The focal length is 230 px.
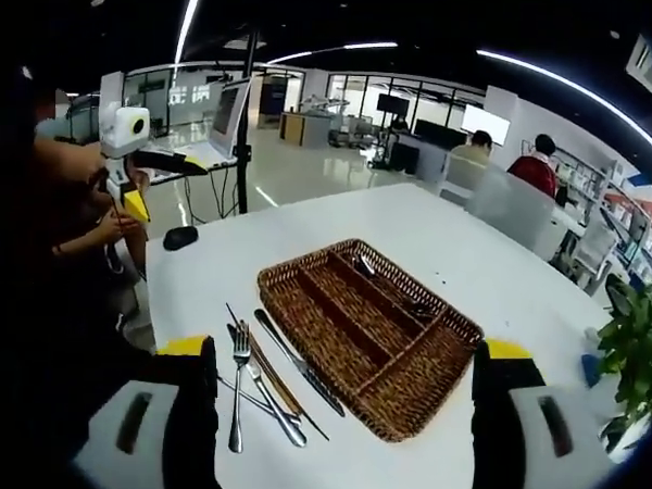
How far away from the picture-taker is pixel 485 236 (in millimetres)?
753

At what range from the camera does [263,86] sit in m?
5.70

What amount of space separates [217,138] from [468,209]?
1.21 metres

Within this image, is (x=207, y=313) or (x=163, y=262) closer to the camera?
(x=207, y=313)

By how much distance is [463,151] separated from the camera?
6.045 ft

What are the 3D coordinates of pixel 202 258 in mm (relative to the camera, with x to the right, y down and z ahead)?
(-284, 32, 473)

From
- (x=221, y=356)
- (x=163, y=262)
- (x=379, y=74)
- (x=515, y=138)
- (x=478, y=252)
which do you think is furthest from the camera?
(x=379, y=74)

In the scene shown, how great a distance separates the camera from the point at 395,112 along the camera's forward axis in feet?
12.43

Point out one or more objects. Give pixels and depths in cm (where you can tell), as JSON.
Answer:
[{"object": "knife", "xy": [300, 363], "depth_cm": 31.2}, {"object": "tray", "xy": [367, 334]}, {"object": "fork", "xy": [239, 389], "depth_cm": 26.0}]

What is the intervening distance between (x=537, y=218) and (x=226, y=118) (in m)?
1.35

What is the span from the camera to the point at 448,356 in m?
0.33

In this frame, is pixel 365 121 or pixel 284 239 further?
pixel 365 121

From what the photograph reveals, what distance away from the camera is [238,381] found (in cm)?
26.9

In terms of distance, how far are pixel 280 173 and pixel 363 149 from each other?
3198 millimetres

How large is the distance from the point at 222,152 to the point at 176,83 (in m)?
7.11

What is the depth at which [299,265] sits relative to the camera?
16.84 inches

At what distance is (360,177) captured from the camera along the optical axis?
385.0cm

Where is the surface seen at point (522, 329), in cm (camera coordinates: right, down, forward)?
(46.7, 21.2, 37.3)
